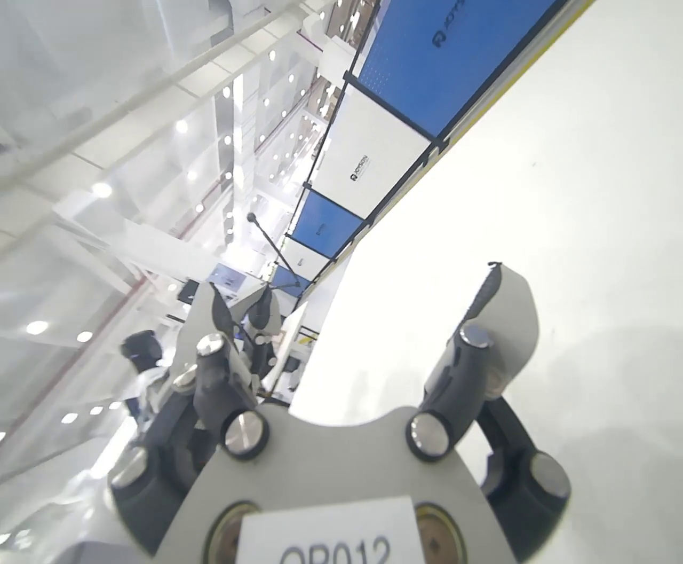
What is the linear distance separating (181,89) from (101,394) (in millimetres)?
7505

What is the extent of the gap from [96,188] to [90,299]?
2.655 m

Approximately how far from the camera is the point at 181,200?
20.970 ft

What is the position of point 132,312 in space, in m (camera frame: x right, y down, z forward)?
(-5.269, 1.035, 5.826)

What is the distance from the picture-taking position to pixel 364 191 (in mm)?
2949

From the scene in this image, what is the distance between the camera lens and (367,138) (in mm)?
2423

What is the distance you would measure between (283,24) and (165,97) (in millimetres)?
3952

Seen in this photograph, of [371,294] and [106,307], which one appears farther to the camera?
[106,307]

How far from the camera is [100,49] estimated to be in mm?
4059

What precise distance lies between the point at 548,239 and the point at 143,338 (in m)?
1.978

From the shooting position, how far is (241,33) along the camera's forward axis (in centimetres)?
584.5

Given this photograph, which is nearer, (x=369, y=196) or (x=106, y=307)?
(x=369, y=196)

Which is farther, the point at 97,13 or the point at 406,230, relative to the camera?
the point at 97,13

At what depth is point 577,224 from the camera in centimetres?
17.3

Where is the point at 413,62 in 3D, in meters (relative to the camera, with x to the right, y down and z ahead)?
(0.528, -1.620, 1.865)

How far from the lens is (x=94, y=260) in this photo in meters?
5.006

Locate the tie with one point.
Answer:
[267,240]

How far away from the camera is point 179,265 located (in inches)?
186.53
